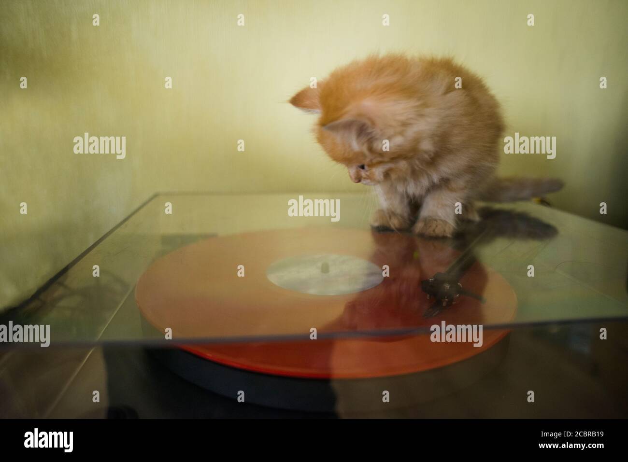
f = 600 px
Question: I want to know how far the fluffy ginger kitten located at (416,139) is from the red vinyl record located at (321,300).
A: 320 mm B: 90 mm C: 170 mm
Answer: C

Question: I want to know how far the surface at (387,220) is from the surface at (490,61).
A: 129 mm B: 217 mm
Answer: B

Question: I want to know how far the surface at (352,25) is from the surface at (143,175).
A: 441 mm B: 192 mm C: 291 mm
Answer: C

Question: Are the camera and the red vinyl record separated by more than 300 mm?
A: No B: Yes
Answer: B

